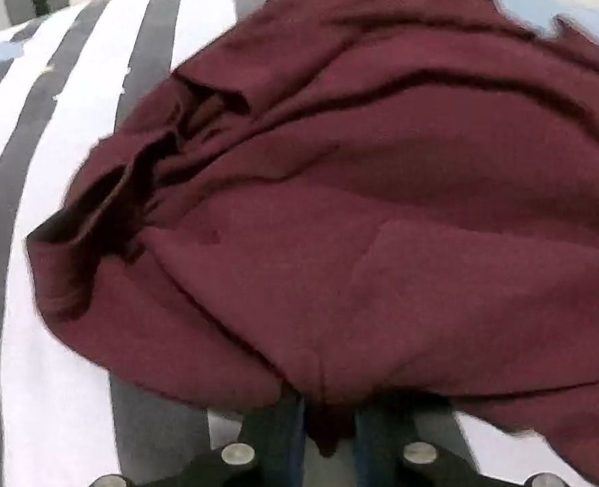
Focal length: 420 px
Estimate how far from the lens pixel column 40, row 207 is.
Maybe 209 millimeters.
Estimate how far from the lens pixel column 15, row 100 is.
Maybe 290 millimeters.
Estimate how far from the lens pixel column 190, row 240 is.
Maybe 159 millimeters.
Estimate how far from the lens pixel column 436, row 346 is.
Maybe 123 millimeters.
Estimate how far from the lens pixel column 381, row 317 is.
Maybe 128 millimeters.
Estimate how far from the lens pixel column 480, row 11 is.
Maybe 226 millimeters.
